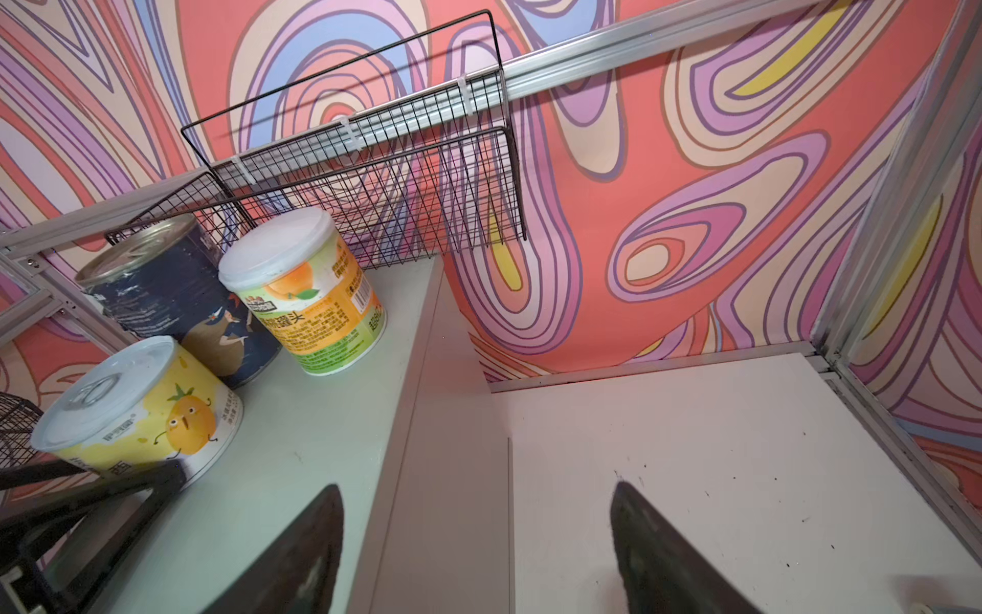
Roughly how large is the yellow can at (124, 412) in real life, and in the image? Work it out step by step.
Physical span ≈ 9.5 cm
Opposite edges: (84, 376), (197, 476)
Span in the image = √((197 − 84)² + (476 − 376)²) = 151 px
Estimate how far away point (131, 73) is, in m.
0.41
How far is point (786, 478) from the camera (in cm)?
41.8
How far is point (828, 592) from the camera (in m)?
0.34
